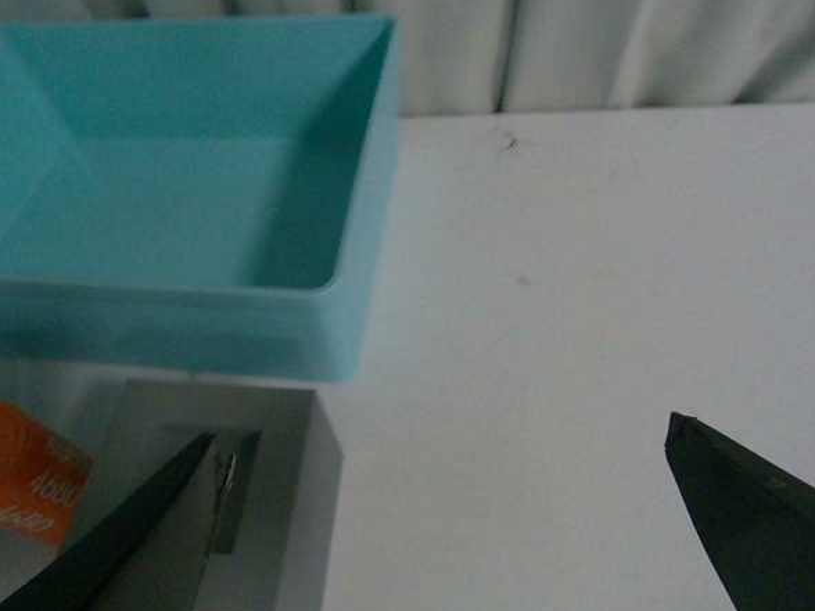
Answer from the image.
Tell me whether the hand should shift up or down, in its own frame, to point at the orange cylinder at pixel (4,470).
down
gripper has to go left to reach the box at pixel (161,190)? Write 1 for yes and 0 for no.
1
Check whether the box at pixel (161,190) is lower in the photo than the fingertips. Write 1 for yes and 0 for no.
0
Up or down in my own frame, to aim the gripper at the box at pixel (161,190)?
down
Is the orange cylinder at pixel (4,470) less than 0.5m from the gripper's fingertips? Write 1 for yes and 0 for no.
1
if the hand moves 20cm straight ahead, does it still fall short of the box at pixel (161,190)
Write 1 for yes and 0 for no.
1
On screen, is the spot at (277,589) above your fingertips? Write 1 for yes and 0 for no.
0
